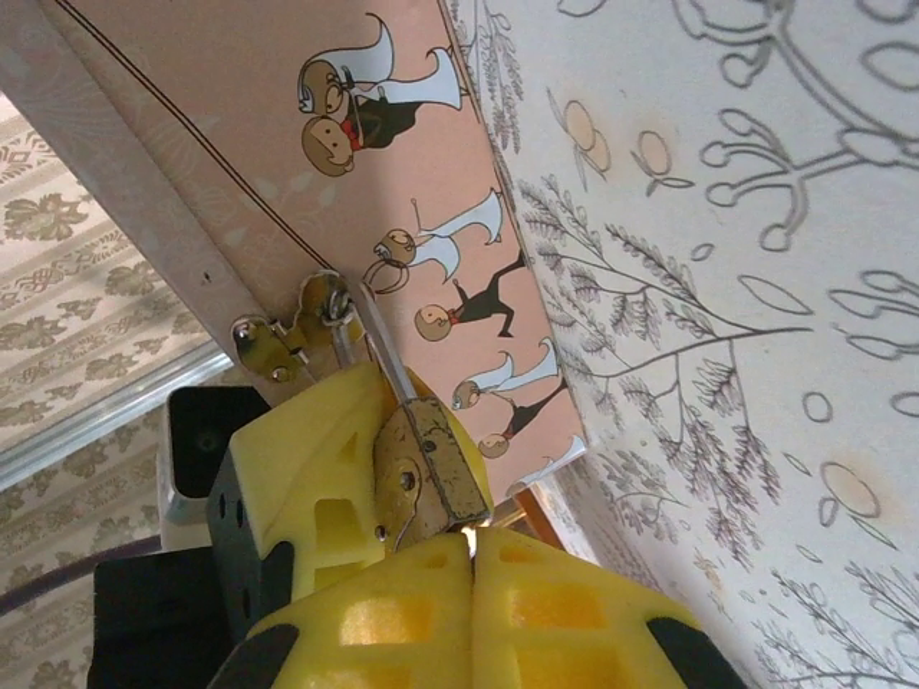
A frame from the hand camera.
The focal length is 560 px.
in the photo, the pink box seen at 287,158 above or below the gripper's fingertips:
Above.
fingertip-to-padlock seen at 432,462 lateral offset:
Left by 0.7 centimetres.
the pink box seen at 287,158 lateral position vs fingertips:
Left by 3.9 centimetres.
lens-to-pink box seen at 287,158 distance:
12.3 centimetres.
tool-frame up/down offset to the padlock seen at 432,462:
Up by 0.8 centimetres.
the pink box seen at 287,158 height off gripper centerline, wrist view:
Up by 5.7 centimetres.
